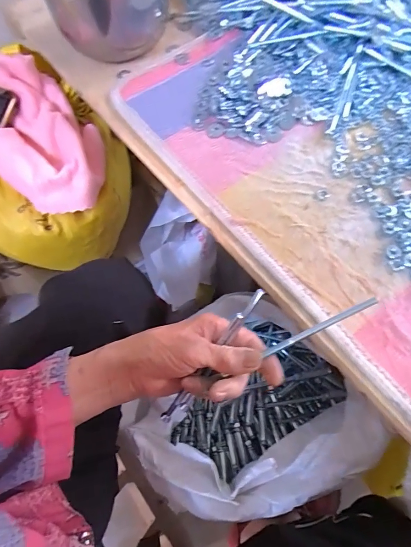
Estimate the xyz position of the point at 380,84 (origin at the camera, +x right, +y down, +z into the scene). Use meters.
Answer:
(0.217, -0.234, 0.428)

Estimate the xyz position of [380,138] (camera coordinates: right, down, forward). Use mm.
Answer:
(208, -158, 403)

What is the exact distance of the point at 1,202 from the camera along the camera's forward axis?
1.539ft

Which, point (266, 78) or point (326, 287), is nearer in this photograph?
point (326, 287)

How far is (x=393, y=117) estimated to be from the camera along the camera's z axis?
0.415m

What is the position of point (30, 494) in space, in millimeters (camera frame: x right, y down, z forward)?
(-169, 214, 311)

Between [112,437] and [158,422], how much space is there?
5.8 centimetres

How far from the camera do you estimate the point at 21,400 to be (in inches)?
11.53

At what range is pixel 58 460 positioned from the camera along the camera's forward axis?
303mm

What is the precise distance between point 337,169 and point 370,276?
0.135 m

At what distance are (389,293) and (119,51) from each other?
45.7cm

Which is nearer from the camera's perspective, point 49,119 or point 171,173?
point 171,173

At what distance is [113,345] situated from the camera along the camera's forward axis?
302mm

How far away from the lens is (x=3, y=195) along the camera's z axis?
464mm

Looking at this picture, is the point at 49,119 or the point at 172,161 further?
the point at 49,119

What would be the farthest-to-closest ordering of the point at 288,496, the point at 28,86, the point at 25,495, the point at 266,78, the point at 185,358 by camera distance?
the point at 28,86 > the point at 266,78 > the point at 288,496 > the point at 25,495 > the point at 185,358

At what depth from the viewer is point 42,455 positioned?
290 mm

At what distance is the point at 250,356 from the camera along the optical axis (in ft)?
0.885

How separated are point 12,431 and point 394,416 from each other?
33.6 centimetres

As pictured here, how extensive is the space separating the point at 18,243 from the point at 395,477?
68.8 centimetres

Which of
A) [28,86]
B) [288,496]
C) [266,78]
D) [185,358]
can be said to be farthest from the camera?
[28,86]

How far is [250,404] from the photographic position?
0.483m

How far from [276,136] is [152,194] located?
0.263 meters
